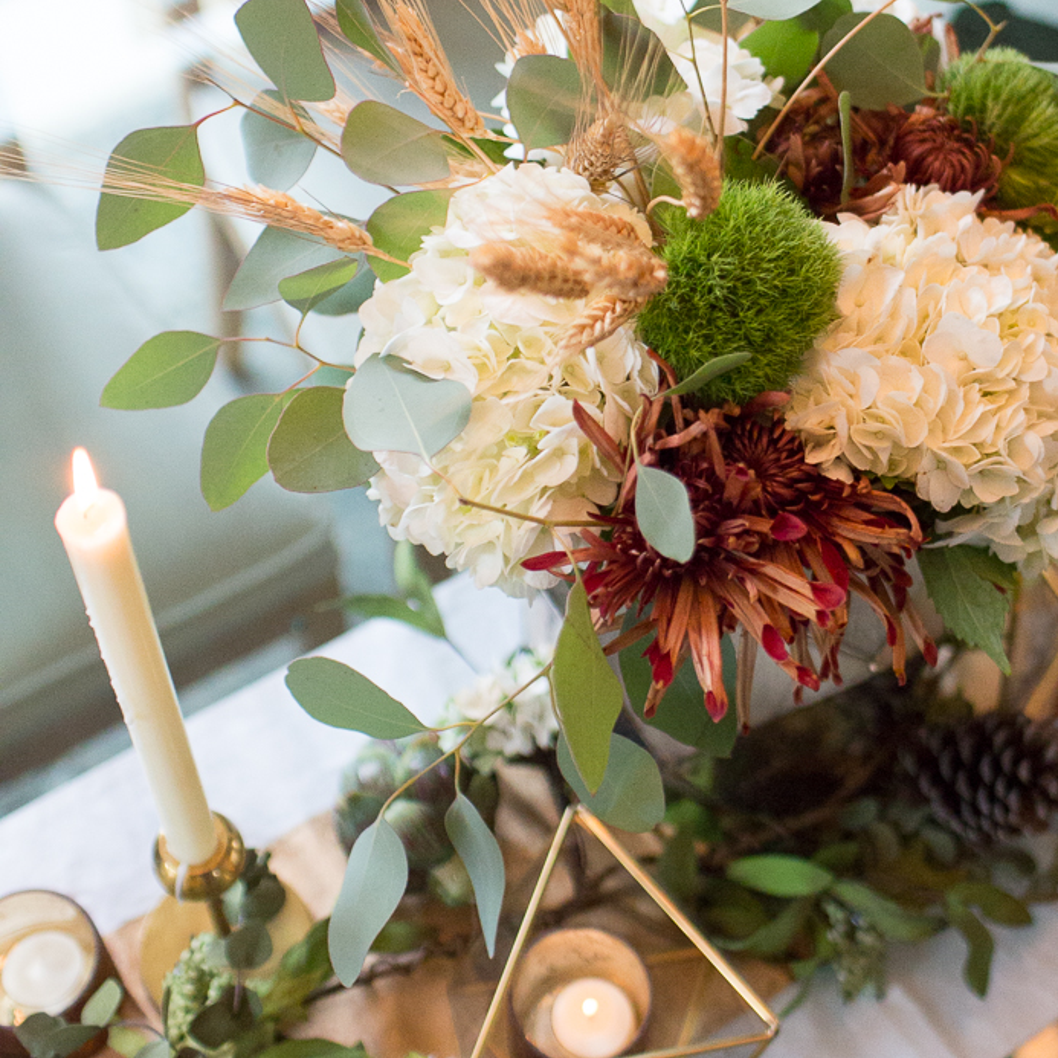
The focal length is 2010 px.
straight-line distance the white taper candle located at (135, 661) to the gold candlestick holder located at (205, 909) (cm):
18.3
the gold geometric terrarium located at (606, 1016) camera distance (cm):
77.7
the spot at (535, 499) z-depth (cm):
67.8
the green trick dianthus ball located at (744, 290) distance from viewpoint (cm):
66.5
range the green trick dianthus ball located at (744, 290) to the gold geometric terrarium located at (606, 1016) (cm):
30.3
the spot at (46, 593) distance from the pine cone located at (1000, 774) (cm):
49.7
the gold candlestick holder located at (205, 909) distance from viewpoint (cm):
85.8
further back: the spot at (506, 368) or the pine cone located at (1000, 774):
pine cone located at (1000, 774)
